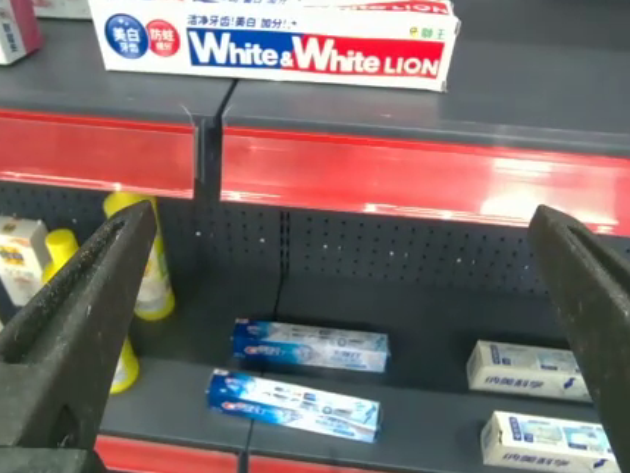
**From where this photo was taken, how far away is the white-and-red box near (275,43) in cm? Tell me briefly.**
About 28.5 cm.

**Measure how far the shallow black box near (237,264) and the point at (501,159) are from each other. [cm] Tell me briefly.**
The camera can't see the shallow black box from here.

